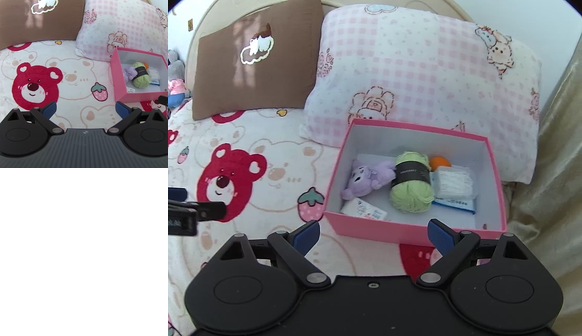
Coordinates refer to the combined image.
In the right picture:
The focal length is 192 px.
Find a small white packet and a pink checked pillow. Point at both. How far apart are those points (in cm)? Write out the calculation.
Small white packet: at (364, 210), depth ~ 35.3 cm
Pink checked pillow: at (427, 70), depth ~ 36.3 cm
Offset in the image plane ~ 32.8 cm
Depth offset = 36.3 - 35.3 = 1.0 cm
Straight-line distance = sqrt(offset in the image plane**2 + depth offset**2) = sqrt(32.8**2 + 1.0**2) = 32.8 cm
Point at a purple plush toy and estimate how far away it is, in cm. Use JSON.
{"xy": [366, 178], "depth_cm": 36.0}
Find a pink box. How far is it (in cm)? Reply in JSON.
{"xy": [416, 234], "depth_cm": 28.0}
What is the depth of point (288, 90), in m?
0.484
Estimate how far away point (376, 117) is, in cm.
41.3
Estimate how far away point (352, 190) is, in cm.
36.0
